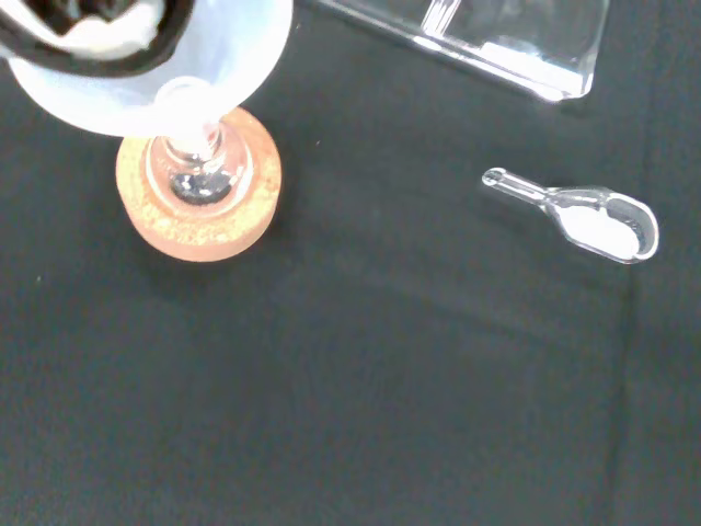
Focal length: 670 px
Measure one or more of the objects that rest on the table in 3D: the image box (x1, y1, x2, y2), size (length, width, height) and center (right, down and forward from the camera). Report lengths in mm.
- clear plastic scoop: [482, 168, 659, 264], [107, 32, 18], [129, -29, 390] mm

